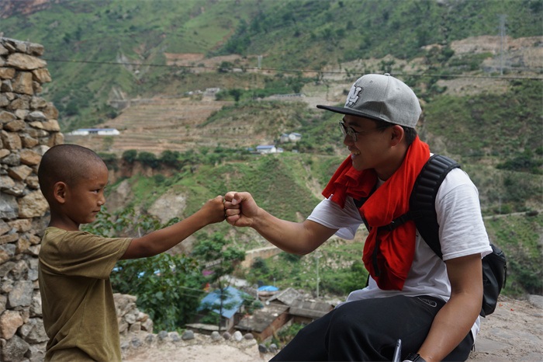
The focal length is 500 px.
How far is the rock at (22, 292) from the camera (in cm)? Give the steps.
Edges: (22, 280), (22, 306)
Real span ≈ 19.1 cm
Span in pixels = 306 − 280 = 26 px
Distance = focal length × real span ÷ span in pixels = 500 × 19.1 ÷ 26 = 367.3 cm
